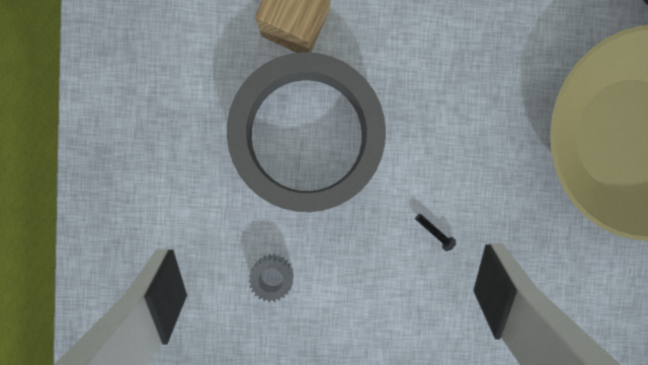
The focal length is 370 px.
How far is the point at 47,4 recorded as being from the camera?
93.5cm

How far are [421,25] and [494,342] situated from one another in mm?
231

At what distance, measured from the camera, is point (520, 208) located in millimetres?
265

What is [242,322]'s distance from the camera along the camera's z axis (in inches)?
10.25

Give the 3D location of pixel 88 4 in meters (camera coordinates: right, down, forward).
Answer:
(-0.157, -0.118, 0.247)

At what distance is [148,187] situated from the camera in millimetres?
254

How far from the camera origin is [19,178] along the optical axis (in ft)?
3.116

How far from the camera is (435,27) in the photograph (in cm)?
25.7

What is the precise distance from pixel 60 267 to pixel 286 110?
0.189 m

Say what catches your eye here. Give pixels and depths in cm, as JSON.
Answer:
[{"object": "bolt", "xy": [437, 232], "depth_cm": 25.7}, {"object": "cube", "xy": [293, 22], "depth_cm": 21.9}, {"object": "gear", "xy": [265, 288], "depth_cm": 25.1}, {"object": "plate", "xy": [606, 134], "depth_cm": 26.1}]

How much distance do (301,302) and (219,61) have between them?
17.6cm

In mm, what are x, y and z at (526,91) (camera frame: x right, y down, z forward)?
(143, -65, 262)

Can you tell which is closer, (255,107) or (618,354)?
(255,107)

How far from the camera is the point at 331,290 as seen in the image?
26.2 cm

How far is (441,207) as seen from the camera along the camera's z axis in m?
0.263

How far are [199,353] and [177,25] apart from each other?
0.740ft

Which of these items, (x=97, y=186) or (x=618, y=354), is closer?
(x=97, y=186)
